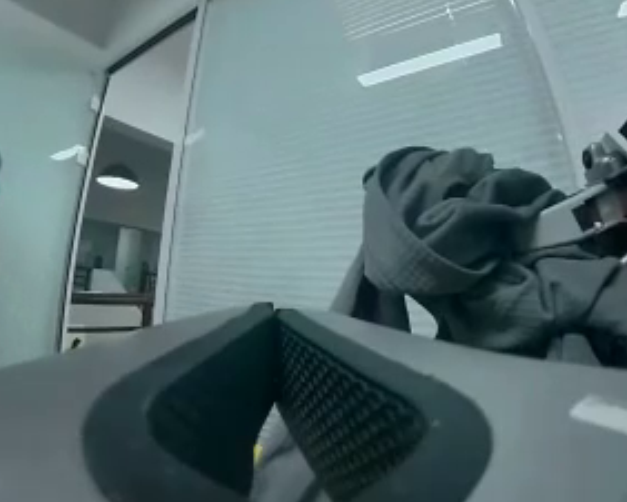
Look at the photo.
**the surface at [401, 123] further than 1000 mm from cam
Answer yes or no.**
no

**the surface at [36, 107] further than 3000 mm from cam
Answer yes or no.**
no

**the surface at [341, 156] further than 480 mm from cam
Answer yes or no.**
yes

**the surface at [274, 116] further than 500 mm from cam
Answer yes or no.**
yes

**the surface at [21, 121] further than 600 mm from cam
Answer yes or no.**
yes

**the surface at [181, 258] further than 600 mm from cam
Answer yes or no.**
yes

